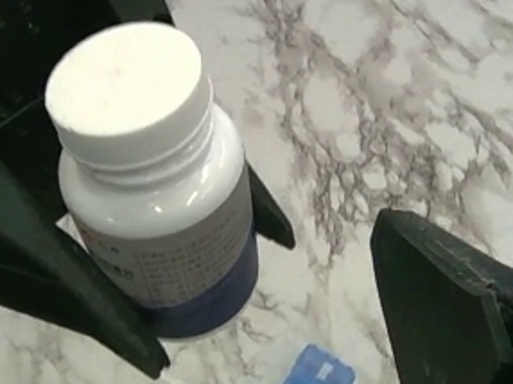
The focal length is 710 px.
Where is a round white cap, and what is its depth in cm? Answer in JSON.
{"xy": [131, 90], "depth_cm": 16.4}
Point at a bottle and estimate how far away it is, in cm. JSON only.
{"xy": [151, 169], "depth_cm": 16.6}
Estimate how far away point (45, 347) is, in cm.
50.3
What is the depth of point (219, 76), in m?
0.71
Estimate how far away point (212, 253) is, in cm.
18.7
